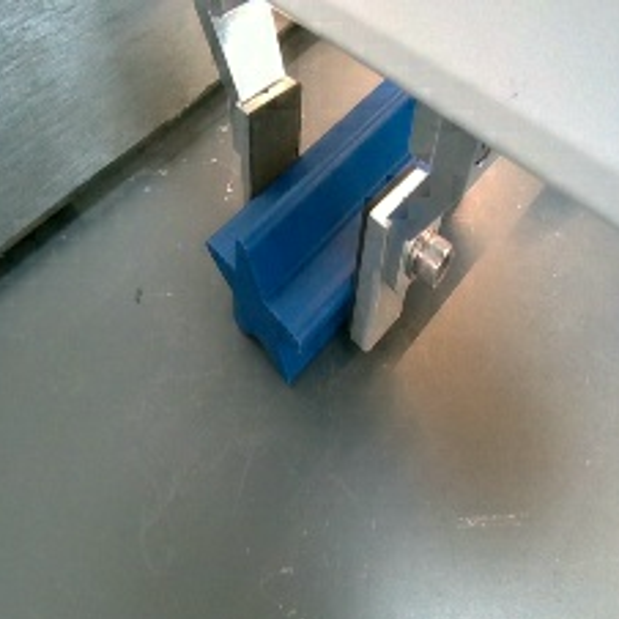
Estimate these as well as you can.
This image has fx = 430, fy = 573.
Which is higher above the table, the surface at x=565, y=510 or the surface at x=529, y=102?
surface at x=529, y=102
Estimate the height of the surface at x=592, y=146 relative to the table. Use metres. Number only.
0.086
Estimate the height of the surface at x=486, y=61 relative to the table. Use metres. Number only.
0.088
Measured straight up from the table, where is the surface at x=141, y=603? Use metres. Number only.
0.000
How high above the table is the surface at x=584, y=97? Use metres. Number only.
0.089
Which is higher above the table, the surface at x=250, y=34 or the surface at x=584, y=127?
surface at x=584, y=127
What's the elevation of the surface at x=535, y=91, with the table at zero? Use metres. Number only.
0.088
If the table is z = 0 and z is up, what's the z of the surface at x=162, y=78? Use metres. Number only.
0.019
